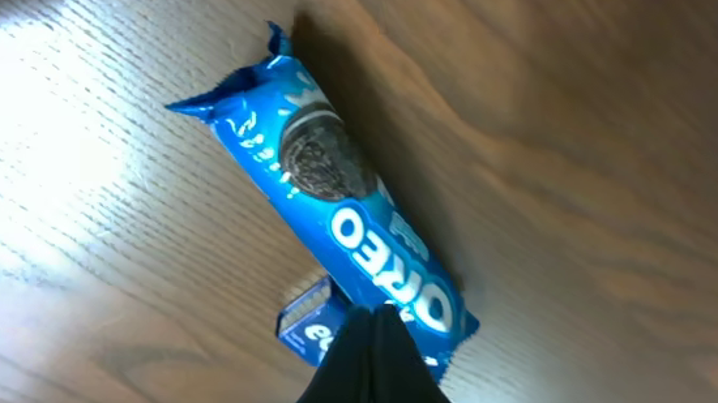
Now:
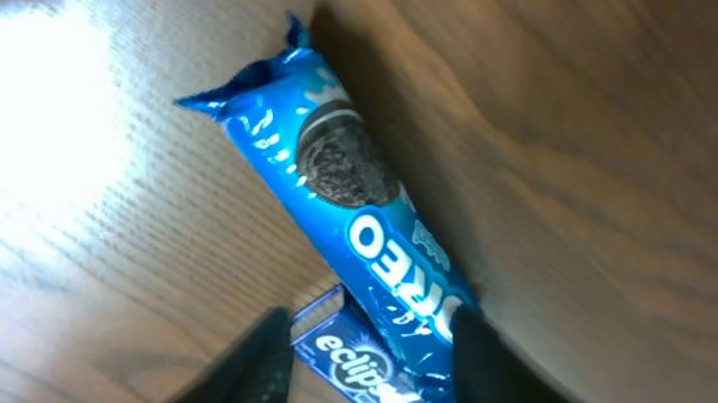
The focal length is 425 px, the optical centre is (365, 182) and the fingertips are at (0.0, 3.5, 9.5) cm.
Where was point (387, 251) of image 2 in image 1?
[367, 241]
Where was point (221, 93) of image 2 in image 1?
[209, 97]
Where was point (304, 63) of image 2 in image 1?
[285, 68]
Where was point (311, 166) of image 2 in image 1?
[294, 163]
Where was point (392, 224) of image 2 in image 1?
[371, 216]
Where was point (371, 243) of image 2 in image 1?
[351, 234]
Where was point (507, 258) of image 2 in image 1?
[485, 248]
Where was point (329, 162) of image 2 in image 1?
[310, 159]
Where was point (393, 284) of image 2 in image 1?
[374, 273]
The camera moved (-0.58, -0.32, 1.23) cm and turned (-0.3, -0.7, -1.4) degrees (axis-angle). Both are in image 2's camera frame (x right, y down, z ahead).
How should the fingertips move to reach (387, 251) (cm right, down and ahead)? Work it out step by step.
In image 1: (367, 241)
Lens distortion: small
With the camera's turn undone = (367, 241) rotated by (0.3, 0.7, 1.4) degrees = (371, 239)
Shift in x = 371 - 387 = -16 px
Pixels from centre = 371 - 365 = 6 px
Depth = (focal length × move right - pixels from centre × move ahead) / shift = (425 × (-0.58) - 6 × 1.23) / (-16) = (-246.5 - 7.38) / (-16) = -253.88 / (-16) = 15.9 cm
Right of the camera = (x - centre x) × depth / focal length = (387 - 365) × 15.9 / 425 = 0.8 cm
Down from the camera = (y - centre y) × depth / focal length = (251 - 182) × 15.9 / 425 = 2.6 cm
From the fingertips = (right, down, depth) - fingertips = (0.8, 2.6, 15.9) - (0.0, 3.5, 9.5) = (0.8, -0.9, 6.4) cm
Between the fingers? no
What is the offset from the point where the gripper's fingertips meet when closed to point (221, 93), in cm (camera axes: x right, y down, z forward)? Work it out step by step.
In image 1: (209, 97)
Lens distortion: small
With the camera's turn undone = (209, 97) rotated by (0.3, 0.7, 1.4) degrees = (217, 91)
Shift in x = 217 - 221 = -4 px, too small to triangulate
Depth ≈ 13.2 cm
Right of the camera = (x - centre x) × depth / focal length = (221 - 365) × 13.2 / 425 = -4.5 cm
Down from the camera = (y - centre y) × depth / focal length = (93 - 182) × 13.2 / 425 = -2.8 cm
From the fingertips = (right, down, depth) - fingertips = (-4.5, -2.8, 13.2) - (0.0, 3.5, 9.5) = (-4.5, -6.3, 3.7) cm
Between the fingers? no
